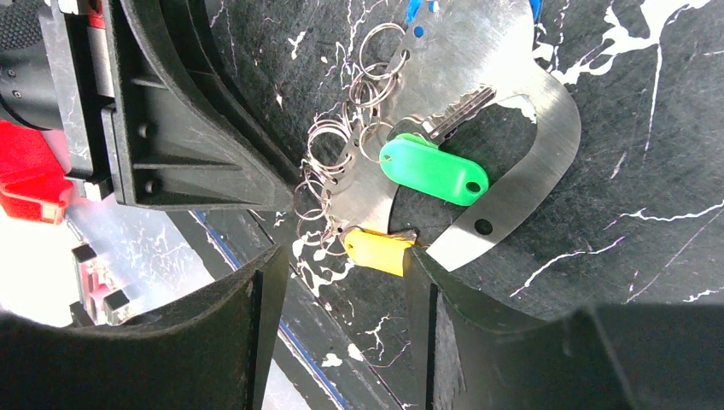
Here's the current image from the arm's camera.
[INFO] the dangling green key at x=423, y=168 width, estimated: 2.0 cm
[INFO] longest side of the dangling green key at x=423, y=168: 4.7 cm
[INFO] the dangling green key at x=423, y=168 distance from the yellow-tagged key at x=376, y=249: 5.9 cm
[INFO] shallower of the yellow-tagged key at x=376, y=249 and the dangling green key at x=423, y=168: the dangling green key
